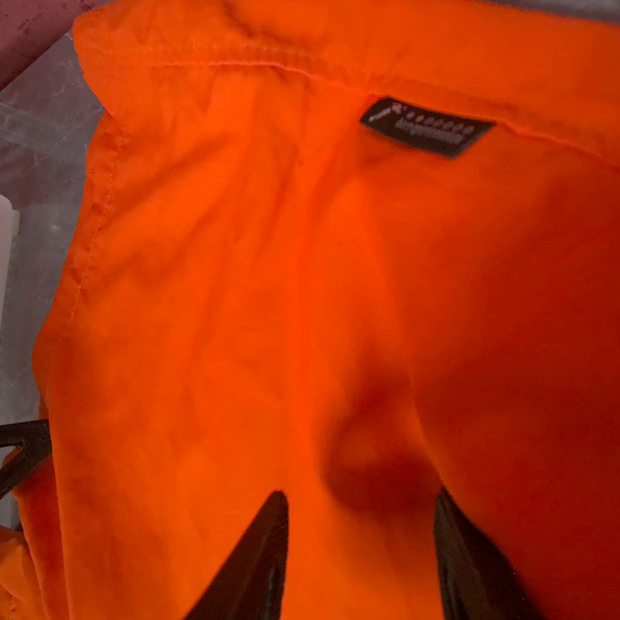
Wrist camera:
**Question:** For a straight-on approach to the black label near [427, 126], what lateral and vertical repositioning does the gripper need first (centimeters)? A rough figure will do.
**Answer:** Go 2 centimeters to the right and 9 centimeters up.

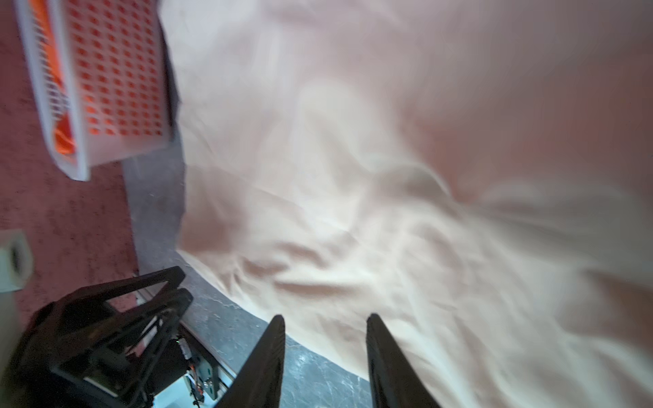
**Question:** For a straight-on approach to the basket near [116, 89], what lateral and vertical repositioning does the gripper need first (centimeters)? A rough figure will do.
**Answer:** Go 24 centimeters to the left and 7 centimeters up.

